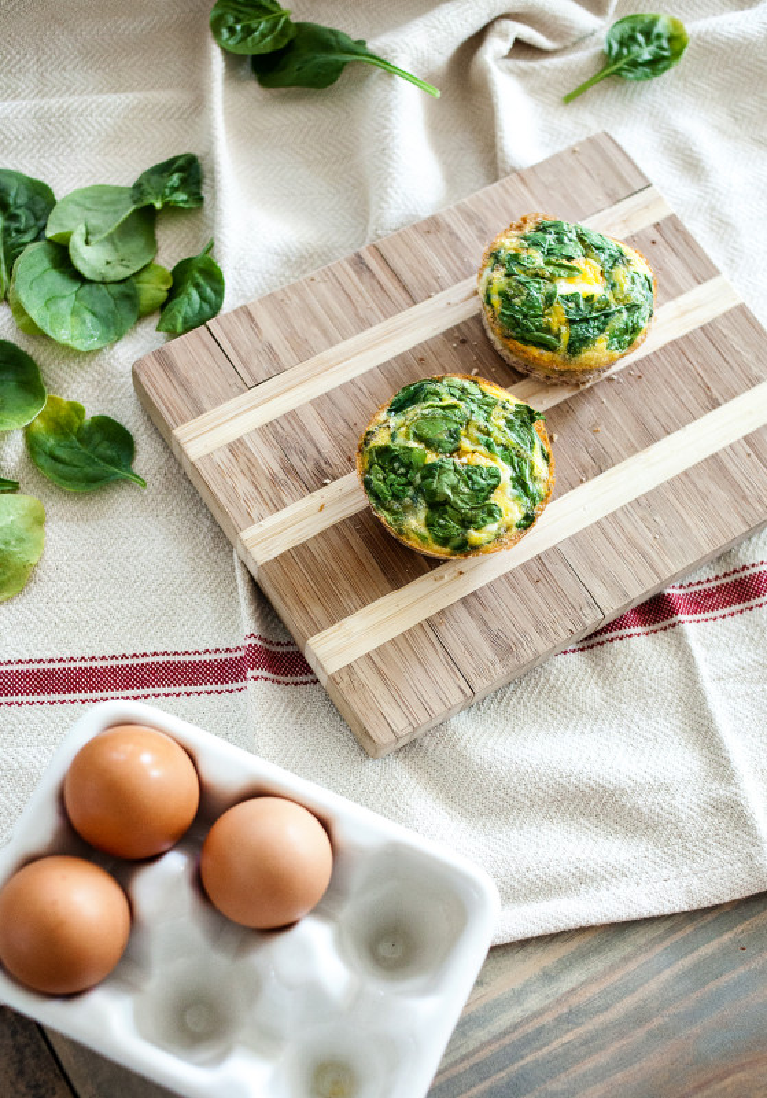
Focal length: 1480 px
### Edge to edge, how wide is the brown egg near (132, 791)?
Around 42mm

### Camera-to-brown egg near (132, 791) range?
Around 462mm

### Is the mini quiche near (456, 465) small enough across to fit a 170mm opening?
Yes

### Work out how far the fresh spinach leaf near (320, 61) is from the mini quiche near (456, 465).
Around 193mm

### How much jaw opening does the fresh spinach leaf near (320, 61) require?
Around 25mm

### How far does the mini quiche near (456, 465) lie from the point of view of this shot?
Around 525mm

